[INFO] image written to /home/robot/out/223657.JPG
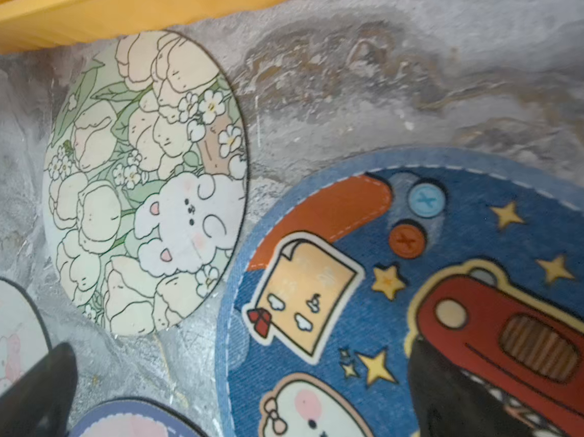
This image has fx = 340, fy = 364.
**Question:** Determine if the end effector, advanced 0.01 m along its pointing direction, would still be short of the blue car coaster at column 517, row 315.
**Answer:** Yes

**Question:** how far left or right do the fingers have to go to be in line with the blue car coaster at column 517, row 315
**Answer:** Right: 0.095 m

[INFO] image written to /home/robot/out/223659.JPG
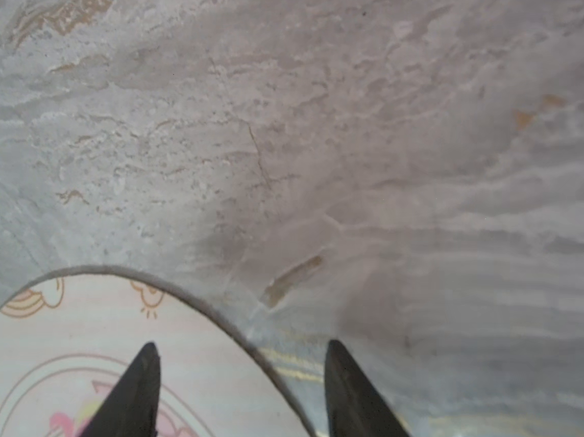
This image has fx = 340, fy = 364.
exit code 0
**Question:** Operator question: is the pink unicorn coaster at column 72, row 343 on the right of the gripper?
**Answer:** No

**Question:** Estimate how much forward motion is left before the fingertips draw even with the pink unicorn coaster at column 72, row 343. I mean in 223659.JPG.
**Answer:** Approximately 0.029 m

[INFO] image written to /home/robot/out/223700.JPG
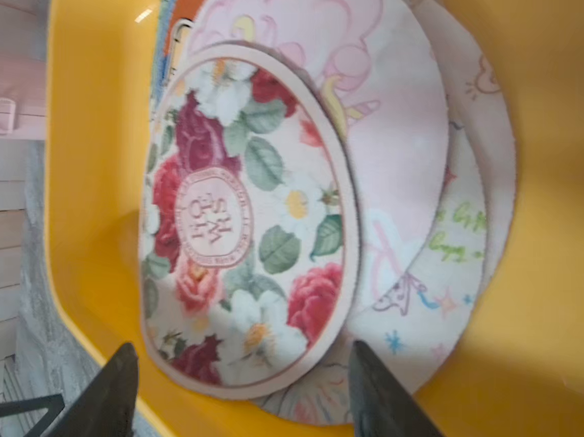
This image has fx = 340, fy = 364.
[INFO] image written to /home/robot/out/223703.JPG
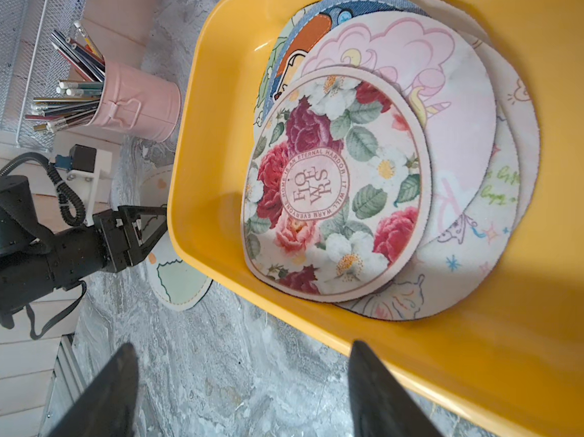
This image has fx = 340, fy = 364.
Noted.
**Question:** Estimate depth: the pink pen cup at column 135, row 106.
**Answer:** Approximately 0.469 m

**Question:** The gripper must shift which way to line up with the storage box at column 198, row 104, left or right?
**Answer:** Left

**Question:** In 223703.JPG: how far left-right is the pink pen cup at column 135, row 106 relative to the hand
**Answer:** Left: 0.157 m

